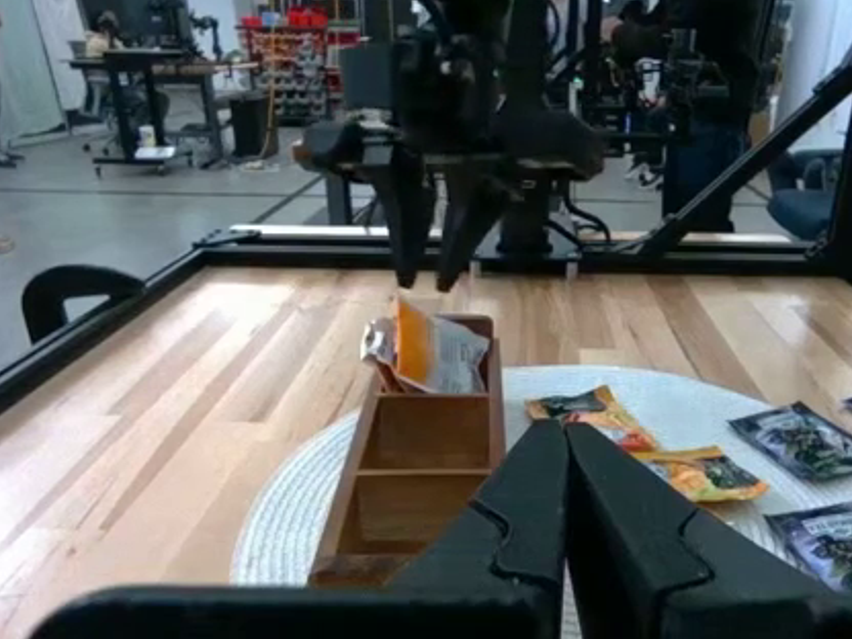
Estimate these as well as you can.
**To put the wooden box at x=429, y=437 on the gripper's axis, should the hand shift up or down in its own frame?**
down

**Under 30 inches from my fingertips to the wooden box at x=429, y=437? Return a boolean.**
true

